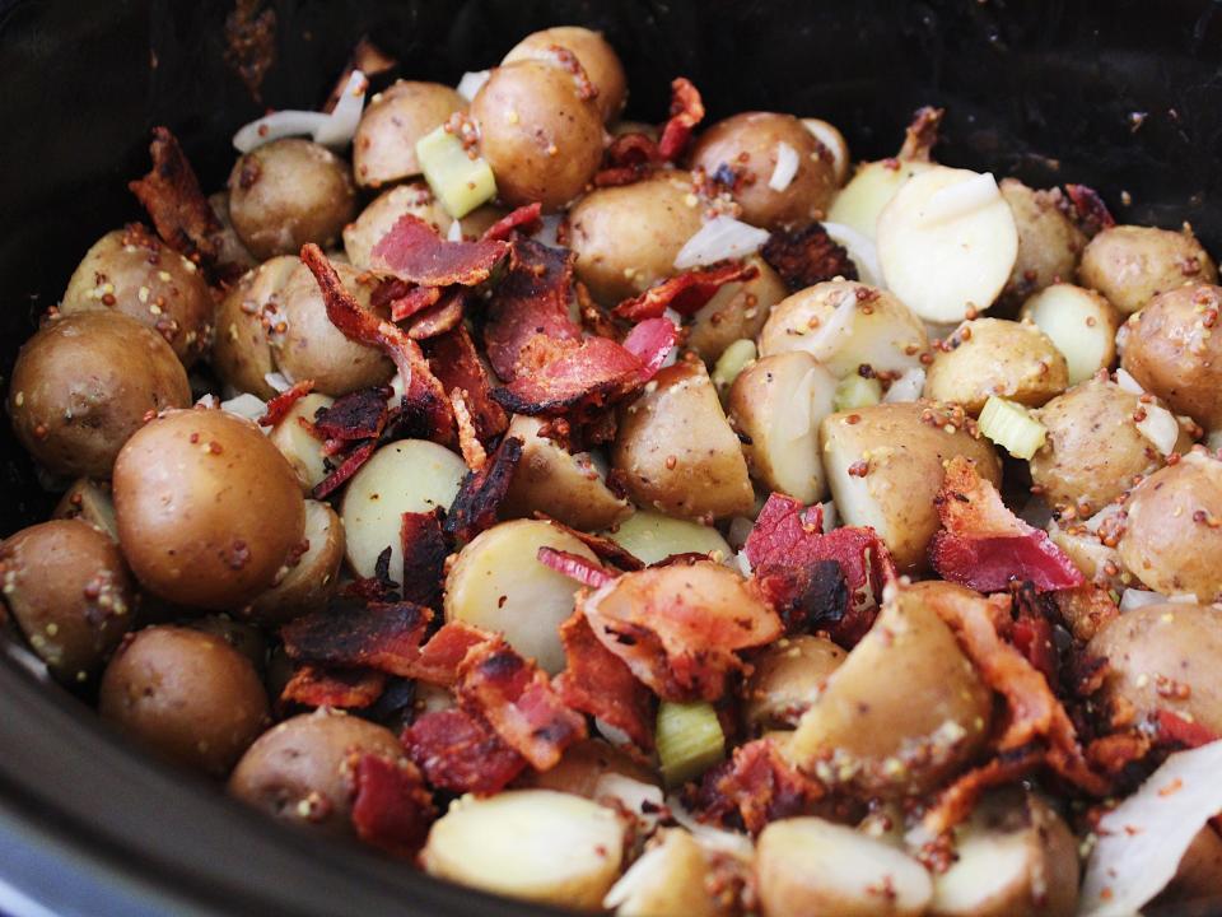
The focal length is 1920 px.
In this image, is the whole potato seen at [206, 508] narrower than 2 centimeters? Return a boolean.
false
Jaw opening for the onion piece seen at [719, 243] in centimeters? Leave out the unit.
1.0
Which object, the onion piece seen at [719, 243] or the baby potato seen at [896, 706], has more distance to the camera?
onion piece
From end to end, how long is the crispy bacon piece seen at [359, 636] in centimeters? Leave out the unit.
2.9
Need to know how long the onion piece seen at [719, 243] is before moving on. [centimeters] Leave out the unit.
2.3
